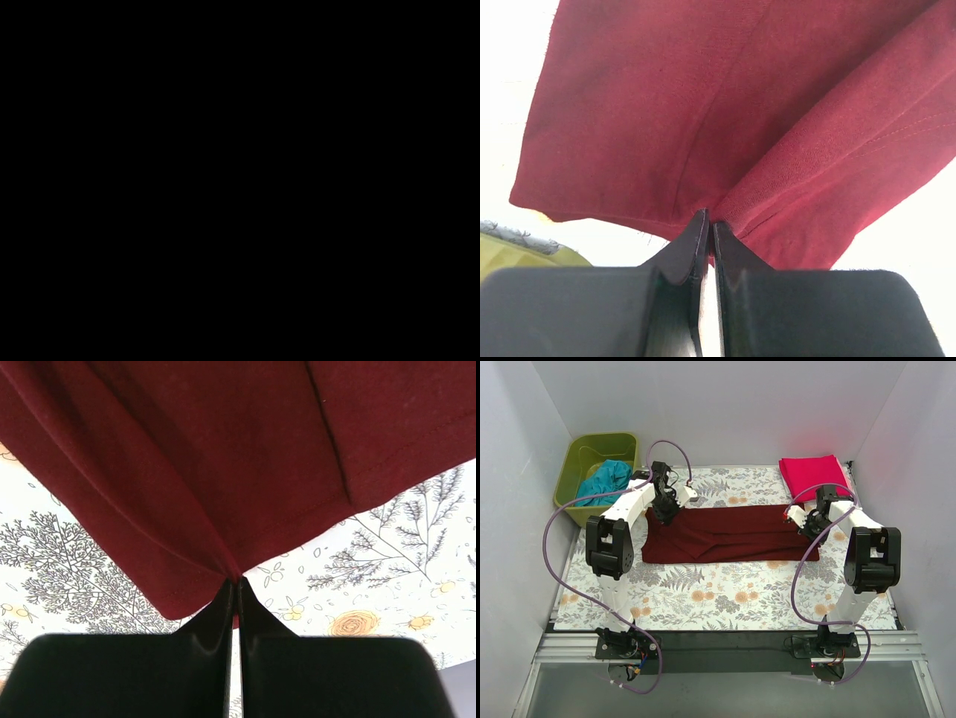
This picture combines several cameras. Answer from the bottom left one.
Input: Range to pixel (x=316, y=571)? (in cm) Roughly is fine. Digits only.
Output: 19
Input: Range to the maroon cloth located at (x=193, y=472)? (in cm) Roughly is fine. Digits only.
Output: 13
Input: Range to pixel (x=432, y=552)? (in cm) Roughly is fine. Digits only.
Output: 18
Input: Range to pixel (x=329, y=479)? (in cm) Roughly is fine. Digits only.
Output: 14
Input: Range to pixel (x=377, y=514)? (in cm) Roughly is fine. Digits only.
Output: 16
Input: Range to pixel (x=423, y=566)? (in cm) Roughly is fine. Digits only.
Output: 19
